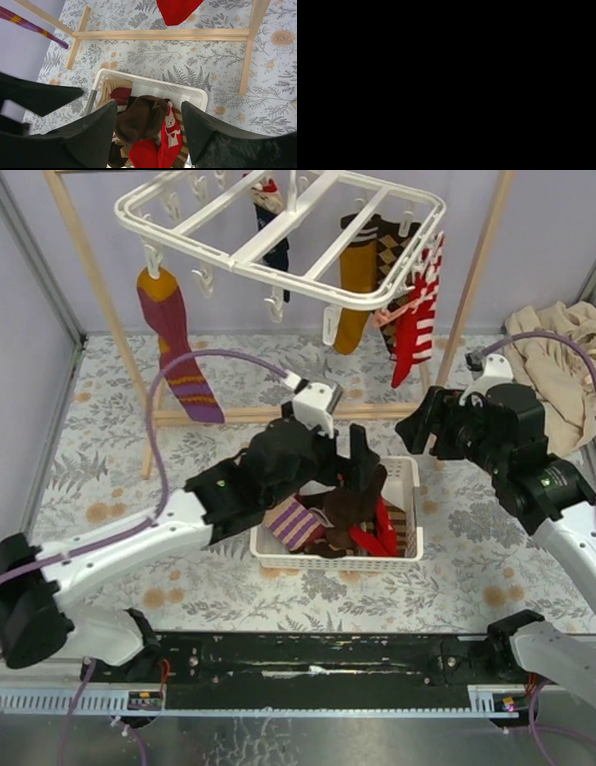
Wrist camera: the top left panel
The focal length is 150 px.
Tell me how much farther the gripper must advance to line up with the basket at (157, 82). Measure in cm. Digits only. 14.2
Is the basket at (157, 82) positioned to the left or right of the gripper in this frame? right
